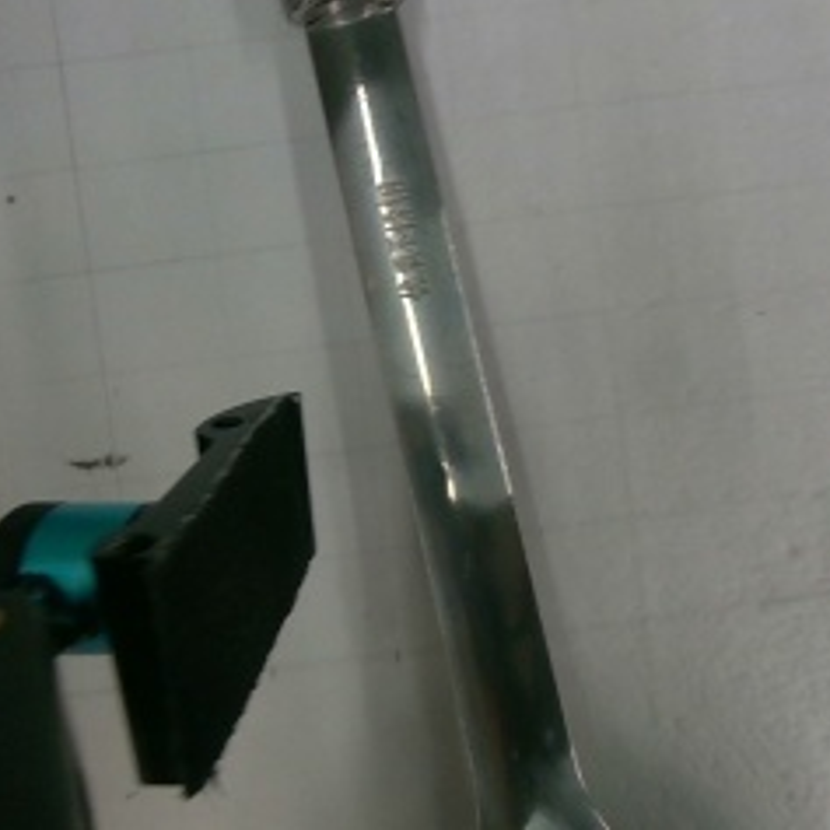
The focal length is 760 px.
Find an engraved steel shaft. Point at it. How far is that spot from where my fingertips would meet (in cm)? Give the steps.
Where the fingertips would meet: at (563, 453), depth ≈ 11.2 cm
Engraved steel shaft: at (527, 779), depth ≈ 12.8 cm
Forward = object depth − fingertip depth = 12.8 − 11.2 = 1.6 cm
Right of the fingertips ≈ -0.5 cm
Down from the fingertips ≈ 5.6 cm
Distance = √(forward² + right² + down²) = √(1.6² + (-0.5)² + 5.6²) = 5.8 cm
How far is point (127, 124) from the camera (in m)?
0.14
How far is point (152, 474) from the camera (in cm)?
14.2
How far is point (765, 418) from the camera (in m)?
0.14
